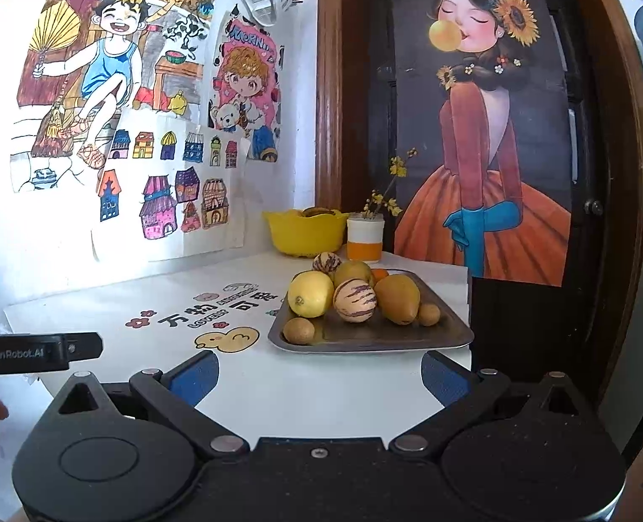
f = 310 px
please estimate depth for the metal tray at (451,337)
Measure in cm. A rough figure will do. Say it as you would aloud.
Thirty centimetres
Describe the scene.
A tray of assorted round fruits sits on a white-covered table, with a yellow container and a small pot holding yellow flowers behind it. Colourful drawings and cutouts decorate the white wall, and a dark door carries a large picture of a woman in an orange skirt. Black gripper parts with blue pads fill the bottom of the view.
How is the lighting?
Bright, with the left side washed out
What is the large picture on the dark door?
A woman in an orange skirt
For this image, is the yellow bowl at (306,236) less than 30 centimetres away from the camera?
No
